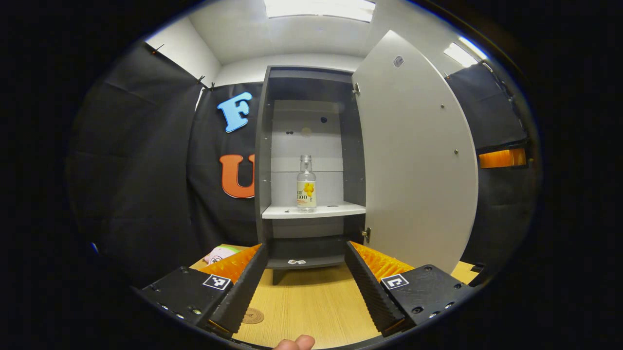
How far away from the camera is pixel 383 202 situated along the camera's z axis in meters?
0.394

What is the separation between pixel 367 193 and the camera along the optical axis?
49.2 centimetres

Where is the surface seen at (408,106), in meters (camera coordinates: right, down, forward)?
(0.224, -0.181, 0.272)

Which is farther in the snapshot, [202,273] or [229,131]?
[229,131]

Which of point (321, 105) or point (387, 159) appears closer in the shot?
point (387, 159)

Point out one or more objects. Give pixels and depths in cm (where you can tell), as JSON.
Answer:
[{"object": "clear bottle", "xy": [307, 184]}, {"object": "round brown coaster", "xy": [253, 316]}, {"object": "pink plush toy", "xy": [219, 253], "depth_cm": 47.5}, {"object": "cabinet door", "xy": [413, 160], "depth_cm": 28.1}, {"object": "grey cabinet", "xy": [263, 145]}]

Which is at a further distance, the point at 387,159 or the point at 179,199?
the point at 179,199

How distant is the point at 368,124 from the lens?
0.465 metres

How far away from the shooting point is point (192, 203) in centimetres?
77.6

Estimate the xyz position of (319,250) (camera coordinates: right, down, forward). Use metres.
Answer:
(0.034, 0.323, 0.537)

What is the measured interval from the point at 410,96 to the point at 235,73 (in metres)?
1.837

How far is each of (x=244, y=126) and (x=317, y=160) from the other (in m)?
0.551

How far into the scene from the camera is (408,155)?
297 mm

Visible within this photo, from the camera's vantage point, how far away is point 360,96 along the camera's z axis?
48.6 centimetres

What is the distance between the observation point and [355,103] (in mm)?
540

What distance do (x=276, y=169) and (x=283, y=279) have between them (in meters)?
0.547

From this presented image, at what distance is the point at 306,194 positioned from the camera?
1.555ft

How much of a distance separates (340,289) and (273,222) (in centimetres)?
43.6
